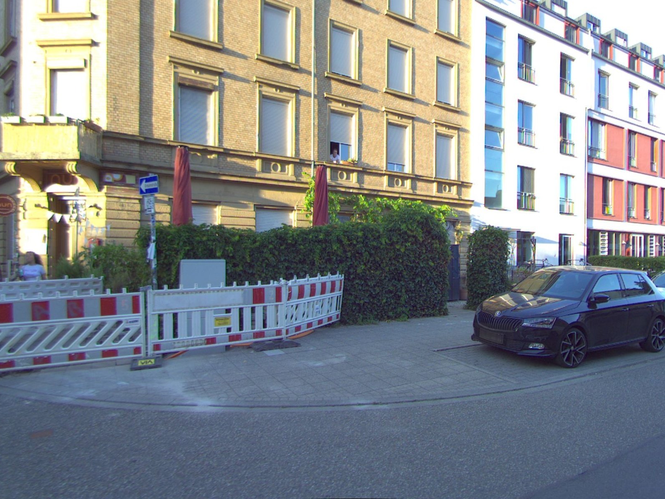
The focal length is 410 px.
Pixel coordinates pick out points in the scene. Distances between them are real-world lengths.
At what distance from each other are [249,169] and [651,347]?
1297cm

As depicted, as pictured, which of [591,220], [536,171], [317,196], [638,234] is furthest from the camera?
[638,234]

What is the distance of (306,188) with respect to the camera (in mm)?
16103

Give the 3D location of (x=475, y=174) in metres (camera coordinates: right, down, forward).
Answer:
(7.39, -3.75, 20.78)

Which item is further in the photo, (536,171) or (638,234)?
(638,234)

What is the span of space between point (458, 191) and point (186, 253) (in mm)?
15902

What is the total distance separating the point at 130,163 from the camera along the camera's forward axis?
13361 mm

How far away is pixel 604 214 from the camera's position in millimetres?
26739

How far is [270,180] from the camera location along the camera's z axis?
15.5m

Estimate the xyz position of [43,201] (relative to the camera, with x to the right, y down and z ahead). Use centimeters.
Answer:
(-903, -146, 1342)

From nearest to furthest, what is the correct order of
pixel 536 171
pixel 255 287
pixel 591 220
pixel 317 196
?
pixel 255 287 < pixel 317 196 < pixel 536 171 < pixel 591 220

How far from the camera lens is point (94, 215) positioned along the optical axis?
13.2 metres

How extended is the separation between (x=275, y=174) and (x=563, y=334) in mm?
12000

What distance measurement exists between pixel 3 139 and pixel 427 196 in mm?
15494

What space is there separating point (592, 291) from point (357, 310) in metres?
4.81

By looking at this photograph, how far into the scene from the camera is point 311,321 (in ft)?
26.7

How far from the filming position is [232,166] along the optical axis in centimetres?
1512

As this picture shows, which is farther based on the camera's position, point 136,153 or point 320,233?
point 136,153

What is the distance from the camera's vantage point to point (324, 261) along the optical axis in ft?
29.5

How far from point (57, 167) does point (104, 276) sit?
241 inches

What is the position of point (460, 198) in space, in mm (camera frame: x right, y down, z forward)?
(6423, -2468, 20130)

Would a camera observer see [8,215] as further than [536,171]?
No

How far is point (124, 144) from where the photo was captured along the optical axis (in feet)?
44.2
